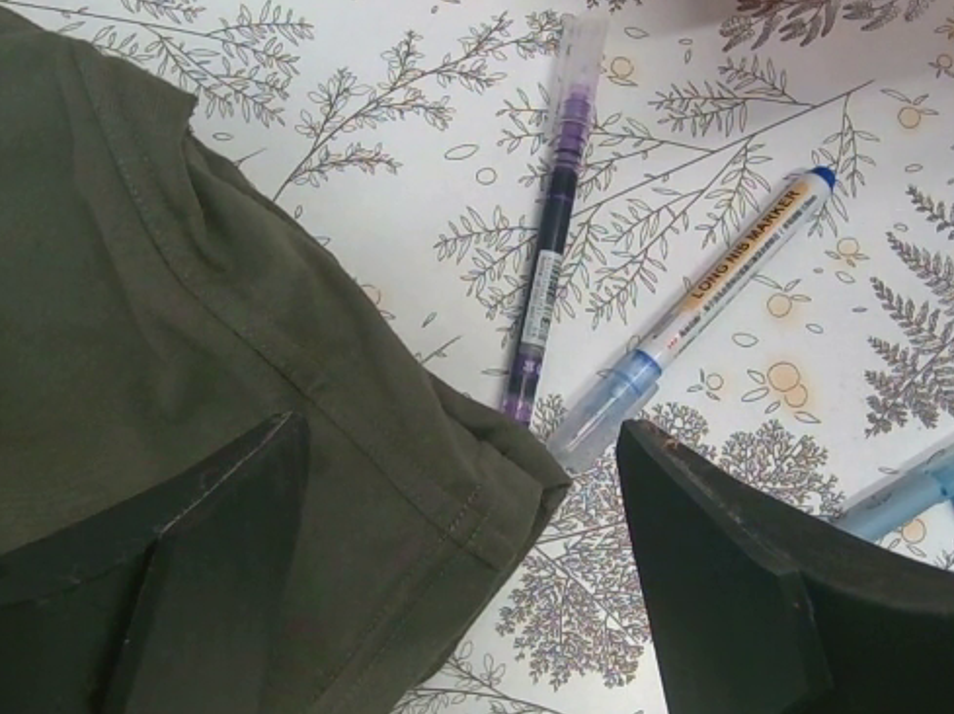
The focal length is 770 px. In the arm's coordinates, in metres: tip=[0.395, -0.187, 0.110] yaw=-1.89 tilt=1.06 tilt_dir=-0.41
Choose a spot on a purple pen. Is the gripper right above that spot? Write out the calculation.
Purple pen: pixel (582, 47)
Where the gripper would land: (435, 446)
Offset right in the image ≈ 0.050 m
Offset up in the image ≈ 0.132 m
Image right, in the arm's axes = (cos(yaw), sin(yaw)) = (cos(-1.89), sin(-1.89)) = (-0.314, -0.949)
Image up, in the arm's axes = (-sin(yaw), cos(yaw)) = (0.949, -0.314)
Move = offset right * image right + offset up * image up = 0.050 * (-0.314, -0.949) + 0.132 * (0.949, -0.314) = (0.110, -0.089) m
Target = tip + move = (0.395, -0.187) + (0.110, -0.089) = (0.505, -0.276) m
Distance to move = sqrt(0.110^2 + (-0.089)^2) = 0.141 m
Lined up (within 0.02 m)? 0.141 >= 0.02, so no
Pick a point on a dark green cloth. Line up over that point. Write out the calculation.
Dark green cloth: pixel (90, 305)
Where the gripper would land: (435, 446)
Offset right in the image ≈ -0.091 m
Offset up in the image ≈ 0.036 m
Image right, in the arm's axes = (cos(yaw), sin(yaw)) = (cos(-1.89), sin(-1.89)) = (-0.314, -0.949)
Image up, in the arm's axes = (-sin(yaw), cos(yaw)) = (0.949, -0.314)
Move = offset right * image right + offset up * image up = -0.091 * (-0.314, -0.949) + 0.036 * (0.949, -0.314) = (0.063, 0.075) m
Target = tip + move = (0.395, -0.187) + (0.063, 0.075) = (0.458, -0.112) m
Distance to move = sqrt(0.063^2 + 0.075^2) = 0.098 m
Lined up before moving (within 0.02 m)? 0.098 >= 0.02, so no
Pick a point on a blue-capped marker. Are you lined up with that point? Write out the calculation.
Blue-capped marker: pixel (615, 398)
Where the gripper would land: (435, 446)
Offset right in the image ≈ 0.059 m
Offset up in the image ≈ 0.016 m
Image right, in the arm's axes = (cos(yaw), sin(yaw)) = (cos(-1.89), sin(-1.89)) = (-0.314, -0.949)
Image up, in the arm's axes = (-sin(yaw), cos(yaw)) = (0.949, -0.314)
Move = offset right * image right + offset up * image up = 0.059 * (-0.314, -0.949) + 0.016 * (0.949, -0.314) = (-0.003, -0.061) m
Target = tip + move = (0.395, -0.187) + (-0.003, -0.061) = (0.392, -0.248) m
Distance to move = sqrt((-0.003)^2 + (-0.061)^2) = 0.061 m
Lined up (within 0.02 m)? 0.061 >= 0.02, so no
